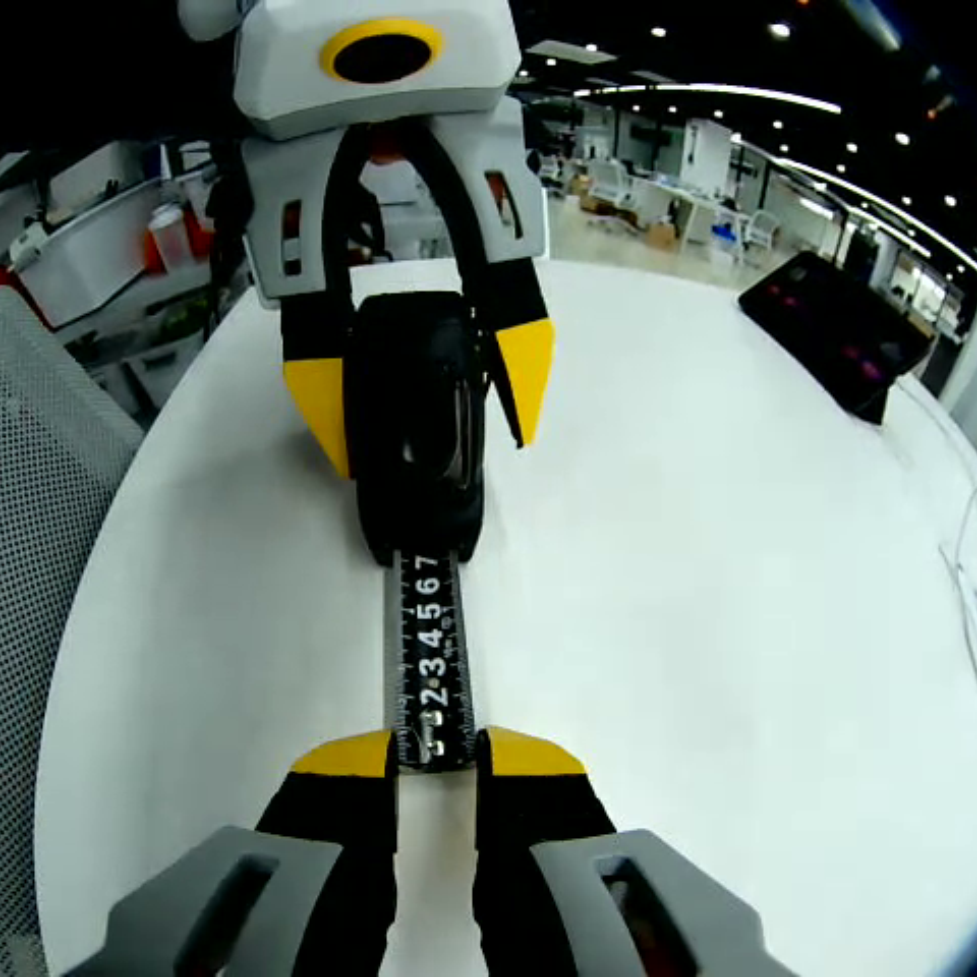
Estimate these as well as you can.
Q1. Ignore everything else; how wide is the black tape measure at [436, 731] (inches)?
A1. 0.9 inches

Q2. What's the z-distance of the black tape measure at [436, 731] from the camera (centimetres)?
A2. 11.3 centimetres

